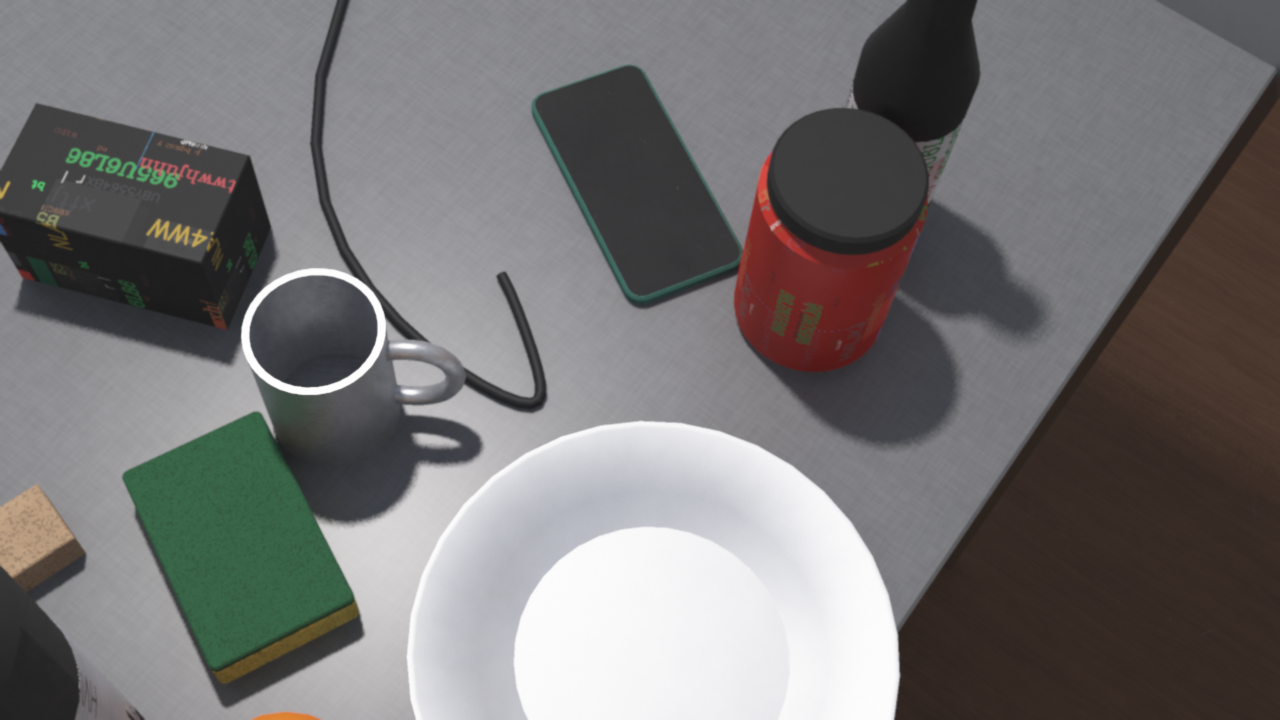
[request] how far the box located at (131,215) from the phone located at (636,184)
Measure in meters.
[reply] 0.275 m
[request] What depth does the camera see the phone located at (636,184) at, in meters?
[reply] 0.896 m
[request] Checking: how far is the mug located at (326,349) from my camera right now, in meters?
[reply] 0.839 m
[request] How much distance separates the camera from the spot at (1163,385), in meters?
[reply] 1.911 m
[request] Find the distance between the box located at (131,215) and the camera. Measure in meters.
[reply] 0.796 m
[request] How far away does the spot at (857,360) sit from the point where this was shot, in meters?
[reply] 0.863 m
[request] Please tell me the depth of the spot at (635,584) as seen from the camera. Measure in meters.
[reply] 0.795 m
